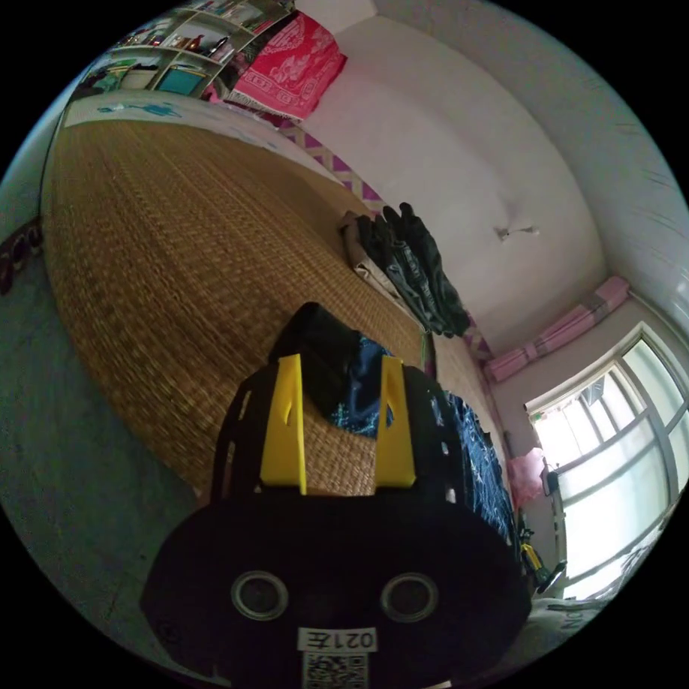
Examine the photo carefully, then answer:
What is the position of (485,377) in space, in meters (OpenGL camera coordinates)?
(2.176, -0.489, -2.812)

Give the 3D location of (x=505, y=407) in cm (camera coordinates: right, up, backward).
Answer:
(220.5, -83.6, -232.2)

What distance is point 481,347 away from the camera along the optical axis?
299.4 centimetres

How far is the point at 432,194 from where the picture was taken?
203.8cm

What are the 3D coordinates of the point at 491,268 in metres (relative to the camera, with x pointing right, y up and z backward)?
(1.940, 1.029, -2.325)

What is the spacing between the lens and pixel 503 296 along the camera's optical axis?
8.108 ft

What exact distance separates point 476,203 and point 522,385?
243.9 cm

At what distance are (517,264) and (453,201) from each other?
118.3cm

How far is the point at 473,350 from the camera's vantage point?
3.031m

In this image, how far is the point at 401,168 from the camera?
1948 mm

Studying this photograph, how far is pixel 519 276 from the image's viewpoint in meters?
2.222

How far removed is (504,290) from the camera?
7.944ft

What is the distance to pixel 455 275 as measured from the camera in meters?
2.571

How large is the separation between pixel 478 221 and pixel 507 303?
123.3cm

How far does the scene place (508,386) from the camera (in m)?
2.470
